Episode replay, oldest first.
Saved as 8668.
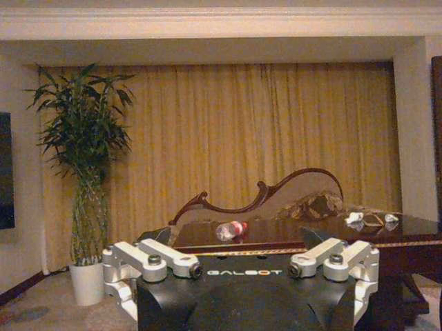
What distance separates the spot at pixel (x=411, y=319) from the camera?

around 6.1 ft

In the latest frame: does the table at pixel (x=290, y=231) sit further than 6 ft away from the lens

nope

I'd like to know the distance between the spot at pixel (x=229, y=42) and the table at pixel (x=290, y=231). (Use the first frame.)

around 6.5 ft

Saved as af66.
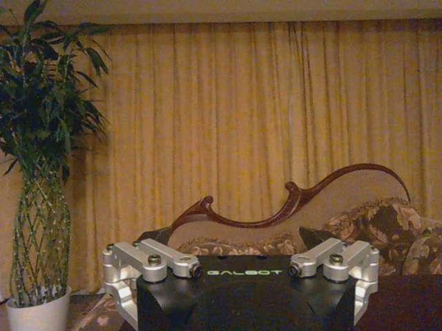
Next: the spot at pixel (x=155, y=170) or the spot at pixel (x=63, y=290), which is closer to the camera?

the spot at pixel (x=63, y=290)

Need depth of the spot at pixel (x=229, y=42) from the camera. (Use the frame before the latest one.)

around 8.2 ft

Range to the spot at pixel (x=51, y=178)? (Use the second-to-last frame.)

around 9.8 ft

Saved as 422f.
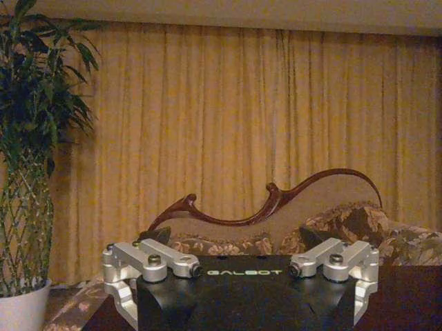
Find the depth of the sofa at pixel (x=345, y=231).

around 5.4 ft

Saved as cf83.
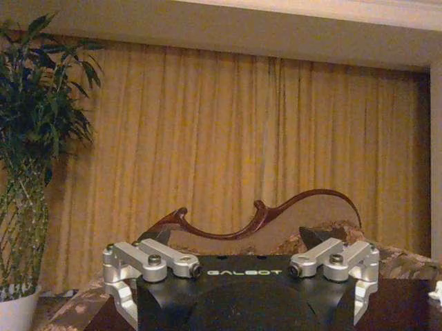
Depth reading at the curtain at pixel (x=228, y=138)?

around 8.4 ft

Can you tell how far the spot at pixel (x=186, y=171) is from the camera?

around 8.2 ft

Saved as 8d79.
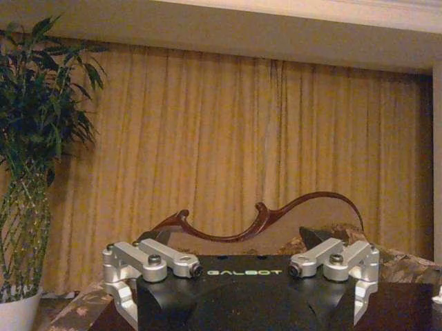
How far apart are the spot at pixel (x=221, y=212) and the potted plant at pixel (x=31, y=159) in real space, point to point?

around 5.0 ft

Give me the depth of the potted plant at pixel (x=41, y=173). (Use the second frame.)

around 5.4 ft

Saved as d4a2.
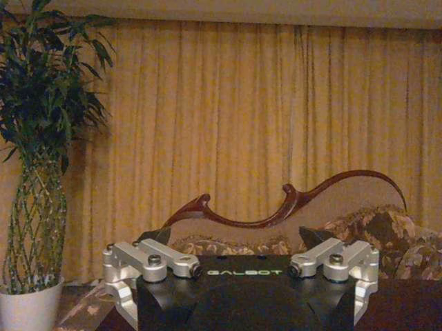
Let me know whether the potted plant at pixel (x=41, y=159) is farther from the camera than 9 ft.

nope

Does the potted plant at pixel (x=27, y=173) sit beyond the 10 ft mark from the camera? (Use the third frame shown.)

nope

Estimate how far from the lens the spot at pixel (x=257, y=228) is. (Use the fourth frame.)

around 6.6 ft

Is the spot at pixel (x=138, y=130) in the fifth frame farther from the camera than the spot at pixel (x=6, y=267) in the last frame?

yep

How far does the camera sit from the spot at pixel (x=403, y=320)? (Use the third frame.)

around 1.5 ft

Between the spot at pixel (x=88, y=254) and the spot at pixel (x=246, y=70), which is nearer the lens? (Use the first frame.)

the spot at pixel (x=88, y=254)

